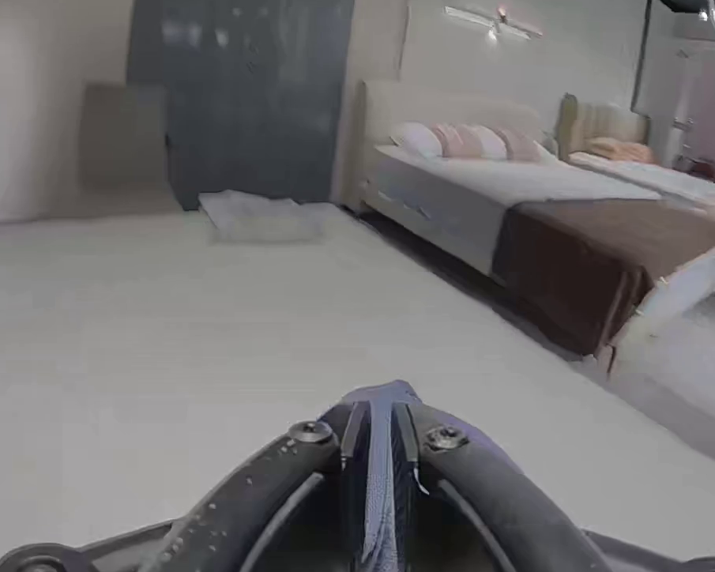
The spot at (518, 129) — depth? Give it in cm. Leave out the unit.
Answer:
348.3
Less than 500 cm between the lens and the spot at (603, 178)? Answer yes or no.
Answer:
yes
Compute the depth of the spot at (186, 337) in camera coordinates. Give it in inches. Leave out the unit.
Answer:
27.3
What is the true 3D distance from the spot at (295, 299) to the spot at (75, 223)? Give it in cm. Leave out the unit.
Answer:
67.5
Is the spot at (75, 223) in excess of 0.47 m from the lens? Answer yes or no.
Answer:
yes
